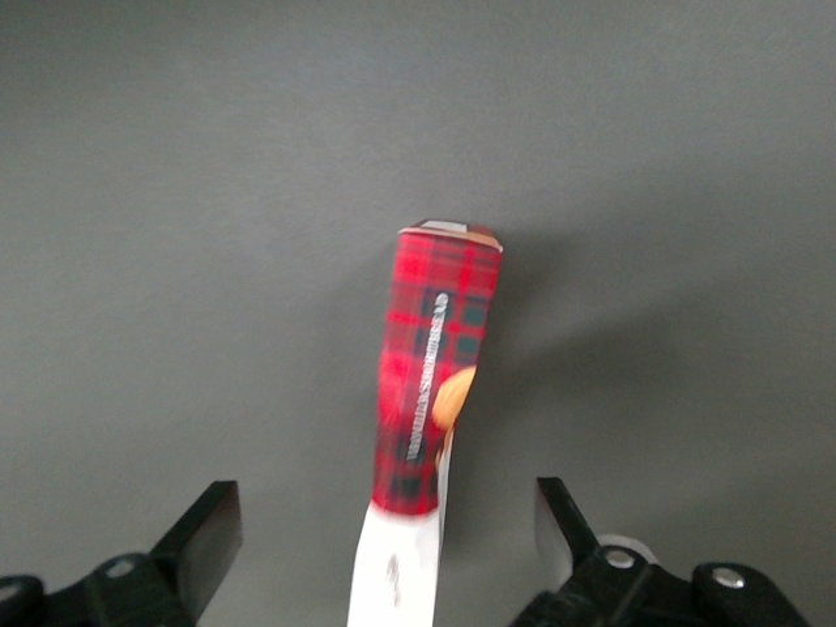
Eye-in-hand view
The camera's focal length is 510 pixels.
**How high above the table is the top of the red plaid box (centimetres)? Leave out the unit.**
10.5

